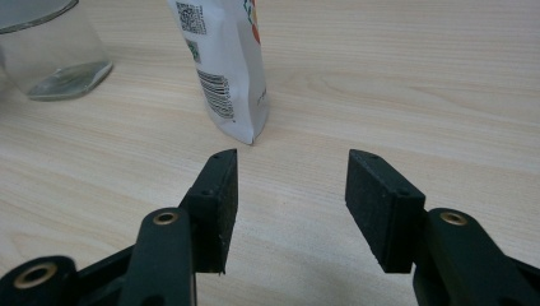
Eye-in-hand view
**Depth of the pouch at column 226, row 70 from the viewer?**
15.6 centimetres

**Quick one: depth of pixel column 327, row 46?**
27.1 centimetres

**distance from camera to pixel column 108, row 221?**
15.5 centimetres

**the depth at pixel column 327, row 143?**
17.9 centimetres

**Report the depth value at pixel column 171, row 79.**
25.9 centimetres

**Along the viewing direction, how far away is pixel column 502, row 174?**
14.9 centimetres

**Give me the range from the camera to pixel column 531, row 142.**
16.2 centimetres

